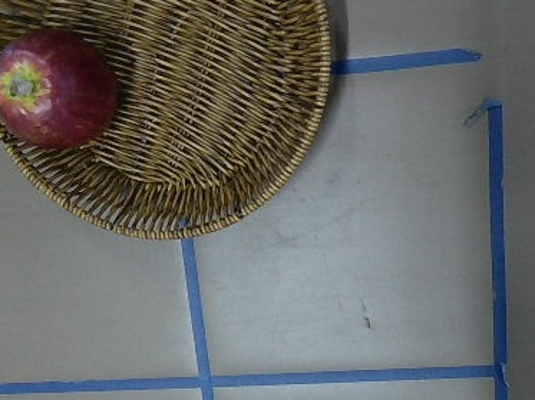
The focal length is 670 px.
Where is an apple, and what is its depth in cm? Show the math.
Location: (52, 85)
Opposite edges: (5, 124), (102, 56)
Span in pixels = sqrt((102 - 5)^2 + (124 - 56)^2) = 118 px
True span: about 7.8 cm
Distance = focal length * true span / span in pixels = 670 * 7.8 / 118 = 44.3 cm
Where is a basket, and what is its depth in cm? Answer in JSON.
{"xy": [208, 23], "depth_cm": 47.1}
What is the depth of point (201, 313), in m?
0.532
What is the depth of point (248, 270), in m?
0.519
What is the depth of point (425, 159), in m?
0.484
